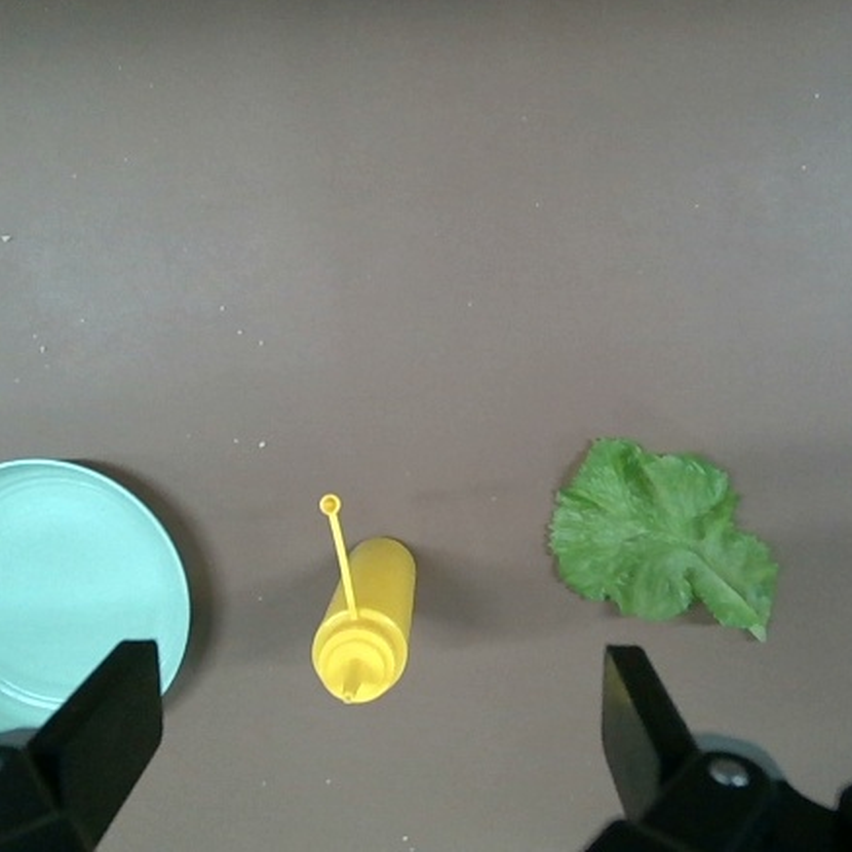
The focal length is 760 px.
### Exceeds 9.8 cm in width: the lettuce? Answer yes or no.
yes

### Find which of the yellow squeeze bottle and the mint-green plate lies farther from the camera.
The more distant is the mint-green plate.

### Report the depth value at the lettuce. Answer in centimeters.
49.6 cm from the camera.

